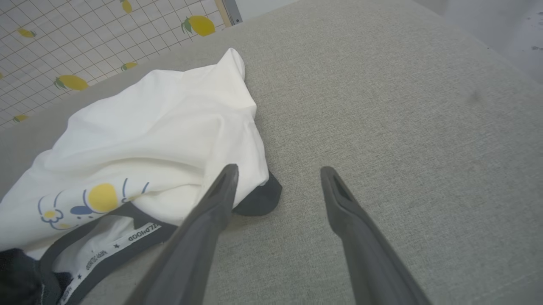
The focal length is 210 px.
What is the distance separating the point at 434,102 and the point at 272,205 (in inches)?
7.26

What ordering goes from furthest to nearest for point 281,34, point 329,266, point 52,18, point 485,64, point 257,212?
point 52,18
point 281,34
point 485,64
point 257,212
point 329,266

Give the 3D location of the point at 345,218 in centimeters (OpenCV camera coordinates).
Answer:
(2.8, 2.5, 7.7)

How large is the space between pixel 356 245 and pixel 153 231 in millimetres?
173

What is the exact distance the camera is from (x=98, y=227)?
19.6cm

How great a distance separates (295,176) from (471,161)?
14.4cm

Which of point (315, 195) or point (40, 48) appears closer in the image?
point (315, 195)

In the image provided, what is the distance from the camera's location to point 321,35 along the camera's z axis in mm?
295

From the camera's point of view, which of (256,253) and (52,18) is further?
(52,18)

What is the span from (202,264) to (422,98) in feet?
0.784

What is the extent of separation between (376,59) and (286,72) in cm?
10.9

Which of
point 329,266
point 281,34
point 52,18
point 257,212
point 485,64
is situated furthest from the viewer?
point 52,18

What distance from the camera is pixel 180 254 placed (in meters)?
0.061

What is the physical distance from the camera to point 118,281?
17.8cm

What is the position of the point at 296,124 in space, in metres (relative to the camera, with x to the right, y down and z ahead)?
(0.026, -0.028, 0.218)

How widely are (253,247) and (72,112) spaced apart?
15.34 inches

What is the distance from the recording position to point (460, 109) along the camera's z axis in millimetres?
190

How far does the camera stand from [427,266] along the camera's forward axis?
0.455ft

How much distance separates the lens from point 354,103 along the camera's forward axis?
219 millimetres

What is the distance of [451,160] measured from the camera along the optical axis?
0.555ft

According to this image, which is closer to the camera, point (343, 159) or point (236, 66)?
point (343, 159)

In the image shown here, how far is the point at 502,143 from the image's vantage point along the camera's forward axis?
16.5 centimetres

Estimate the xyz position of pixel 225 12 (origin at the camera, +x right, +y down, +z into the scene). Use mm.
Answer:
(-175, -524, 781)
